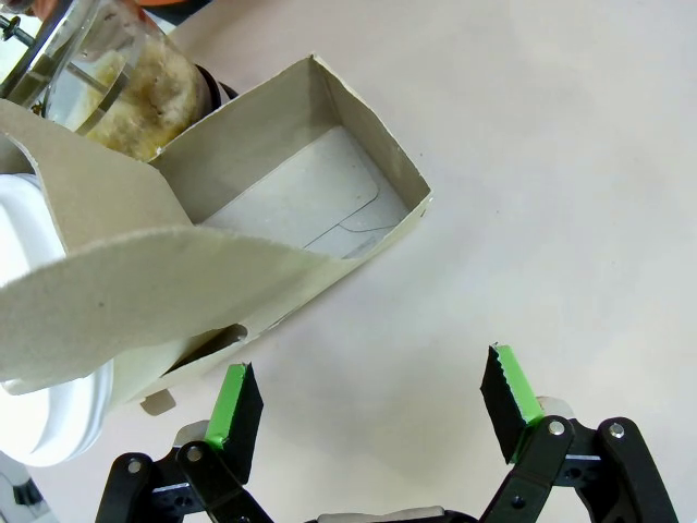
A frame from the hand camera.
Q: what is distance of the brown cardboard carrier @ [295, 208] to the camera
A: Approximately 249 millimetres.
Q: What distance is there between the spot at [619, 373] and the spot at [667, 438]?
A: Approximately 79 millimetres.
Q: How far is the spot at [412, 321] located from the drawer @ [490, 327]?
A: Not in view.
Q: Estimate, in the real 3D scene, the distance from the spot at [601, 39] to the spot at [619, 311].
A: Approximately 207 millimetres.
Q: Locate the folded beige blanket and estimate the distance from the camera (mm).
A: Folded beige blanket not visible.
